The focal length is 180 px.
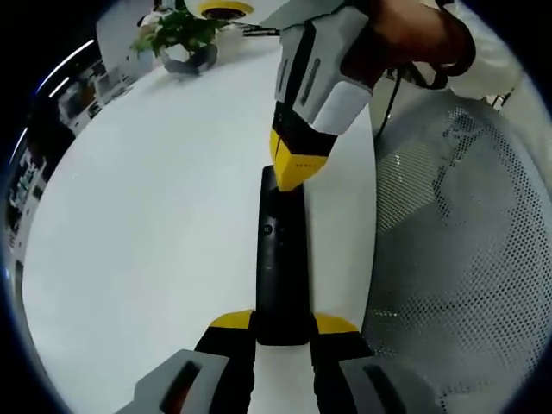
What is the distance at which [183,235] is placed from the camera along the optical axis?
14.6cm

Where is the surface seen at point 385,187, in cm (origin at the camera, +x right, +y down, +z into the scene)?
(10.8, -3.4, 17.1)

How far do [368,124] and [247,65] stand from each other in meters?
0.38

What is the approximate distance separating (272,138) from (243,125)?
0.382 feet

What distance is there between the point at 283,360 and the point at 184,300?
0.297ft

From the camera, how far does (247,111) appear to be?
23.2cm

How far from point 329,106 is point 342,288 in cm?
12.2

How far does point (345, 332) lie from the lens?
77 mm

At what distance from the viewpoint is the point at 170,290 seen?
0.12 meters

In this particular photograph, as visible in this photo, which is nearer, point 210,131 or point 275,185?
point 275,185

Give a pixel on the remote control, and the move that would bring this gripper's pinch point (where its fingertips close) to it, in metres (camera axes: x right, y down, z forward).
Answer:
[281, 259], offset (0.000, -0.022, 0.006)

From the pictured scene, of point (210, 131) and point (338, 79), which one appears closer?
point (338, 79)

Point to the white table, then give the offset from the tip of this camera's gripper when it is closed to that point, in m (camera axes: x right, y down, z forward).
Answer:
(155,216), offset (-0.131, -0.053, 0.030)

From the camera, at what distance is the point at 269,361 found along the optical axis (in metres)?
0.10

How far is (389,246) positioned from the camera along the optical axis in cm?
14.3

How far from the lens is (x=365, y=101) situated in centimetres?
6.5

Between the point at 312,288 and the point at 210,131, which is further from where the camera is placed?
the point at 210,131

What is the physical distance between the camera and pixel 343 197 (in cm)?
16.6

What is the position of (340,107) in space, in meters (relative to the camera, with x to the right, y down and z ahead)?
(0.025, -0.051, 0.068)
